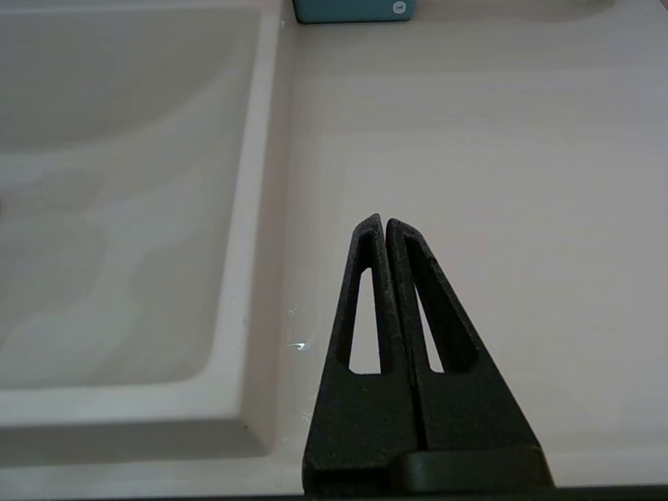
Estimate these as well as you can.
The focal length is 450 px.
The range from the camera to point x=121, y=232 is 38 centimeters.
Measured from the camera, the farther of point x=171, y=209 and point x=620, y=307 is point x=171, y=209.
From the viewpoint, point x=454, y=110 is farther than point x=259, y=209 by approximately 11 centimeters.
